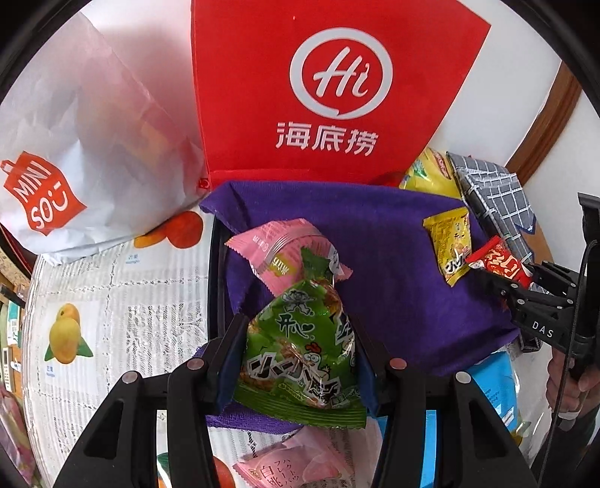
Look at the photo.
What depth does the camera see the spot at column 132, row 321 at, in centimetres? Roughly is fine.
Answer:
approximately 16 centimetres
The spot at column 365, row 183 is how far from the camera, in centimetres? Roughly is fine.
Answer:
approximately 24 centimetres
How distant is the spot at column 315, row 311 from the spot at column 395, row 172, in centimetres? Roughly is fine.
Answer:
approximately 21 centimetres
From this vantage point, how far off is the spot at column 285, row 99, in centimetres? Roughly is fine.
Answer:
approximately 15 centimetres
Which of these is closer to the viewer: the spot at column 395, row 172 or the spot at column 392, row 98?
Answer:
the spot at column 392, row 98
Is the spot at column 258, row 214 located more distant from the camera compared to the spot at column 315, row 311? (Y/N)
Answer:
Y
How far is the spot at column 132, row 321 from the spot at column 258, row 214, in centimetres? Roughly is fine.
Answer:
approximately 16 centimetres
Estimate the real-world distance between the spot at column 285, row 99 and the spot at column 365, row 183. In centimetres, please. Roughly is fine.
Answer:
approximately 13 centimetres
